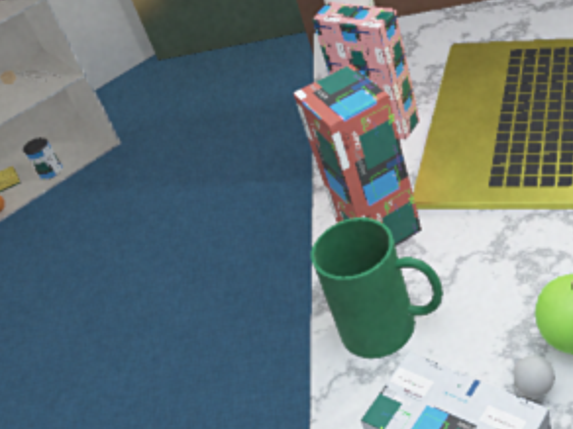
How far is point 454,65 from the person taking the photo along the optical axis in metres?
1.131

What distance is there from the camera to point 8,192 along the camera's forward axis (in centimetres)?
282.2

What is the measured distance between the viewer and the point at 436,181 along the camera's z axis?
0.982 meters

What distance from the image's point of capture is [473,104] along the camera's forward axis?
1.062 m

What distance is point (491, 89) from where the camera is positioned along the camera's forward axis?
3.525 ft

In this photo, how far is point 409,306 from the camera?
83.7 cm
